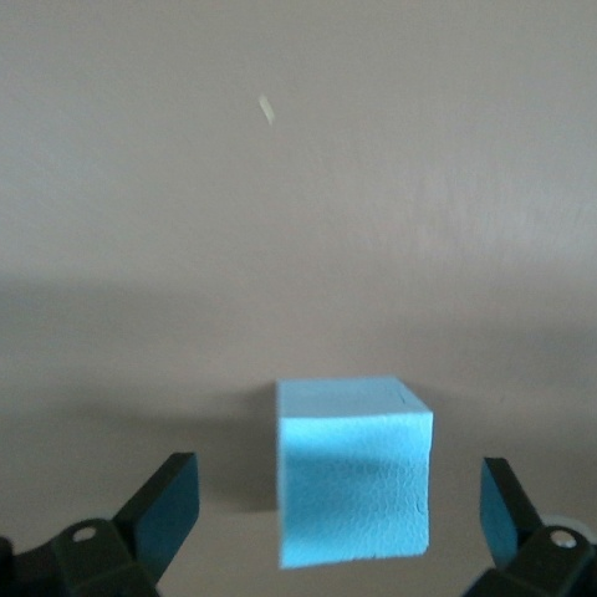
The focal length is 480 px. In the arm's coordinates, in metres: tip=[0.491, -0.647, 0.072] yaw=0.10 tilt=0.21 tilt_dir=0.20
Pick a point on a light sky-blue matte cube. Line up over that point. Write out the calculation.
Light sky-blue matte cube: pixel (355, 469)
Going straight down, the gripper lands at: (338, 479)
Error right in the picture ≈ 0.005 m
Error up in the picture ≈ 0.003 m
Picture right, in the arm's axes = (cos(yaw), sin(yaw)) = (cos(0.10), sin(0.10)) = (0.995, 0.100)
Picture up, in the arm's axes = (-sin(yaw), cos(yaw)) = (-0.100, 0.995)
Move = error right × picture right + error up × picture up = 0.005 × (0.995, 0.100) + 0.003 × (-0.100, 0.995) = (0.005, 0.003) m
New position = tip + move = (0.491, -0.647) + (0.005, 0.003) = (0.496, -0.644) m
Distance to move = √(0.005² + 0.003²) = 0.006 m
Lined up before moving (within 0.02 m)? 0.006 < 0.02, so yes
